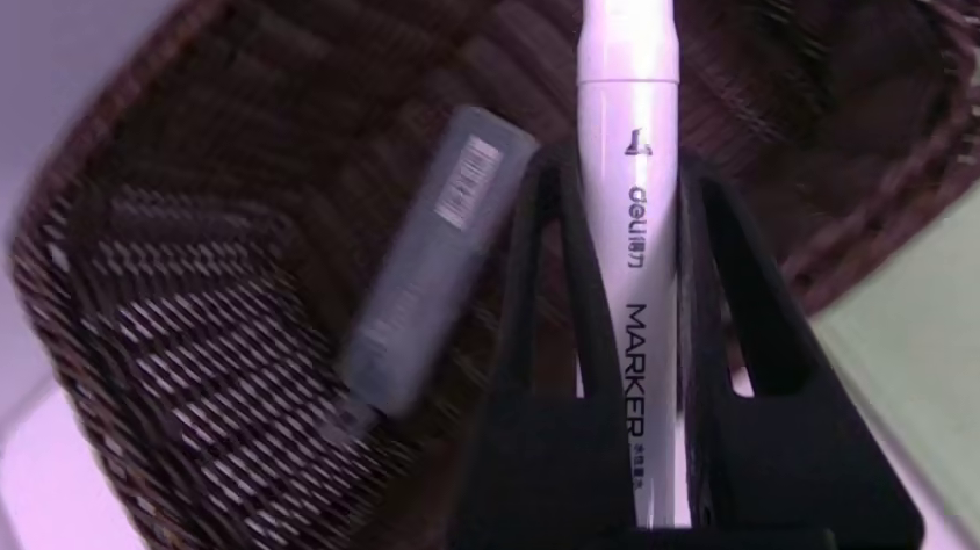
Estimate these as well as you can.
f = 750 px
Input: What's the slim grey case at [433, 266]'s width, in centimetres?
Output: 3.7
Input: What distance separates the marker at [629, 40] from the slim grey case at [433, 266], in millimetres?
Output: 193
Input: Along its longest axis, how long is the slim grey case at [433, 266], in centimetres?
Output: 14.8
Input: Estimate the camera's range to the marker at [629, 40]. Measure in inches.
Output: 4.6
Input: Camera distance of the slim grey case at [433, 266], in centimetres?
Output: 29.2
